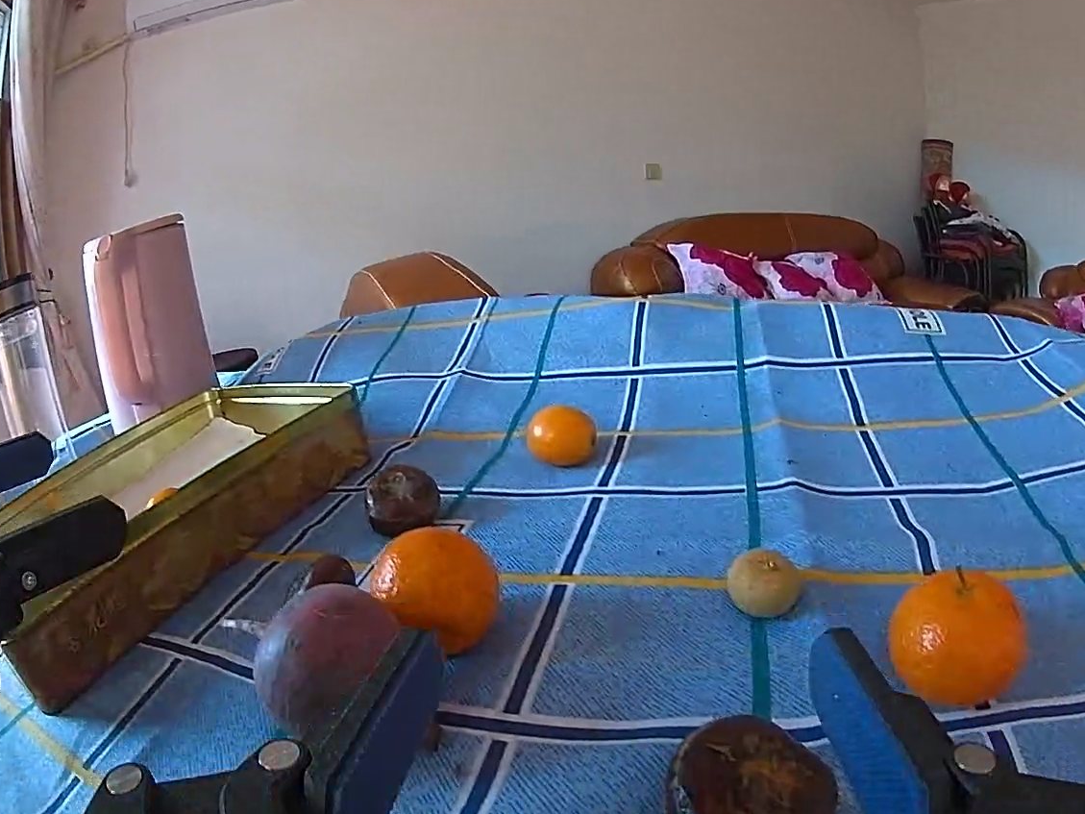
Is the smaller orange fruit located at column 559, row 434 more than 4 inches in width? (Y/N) N
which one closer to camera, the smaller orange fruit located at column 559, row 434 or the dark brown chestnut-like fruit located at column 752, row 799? the dark brown chestnut-like fruit
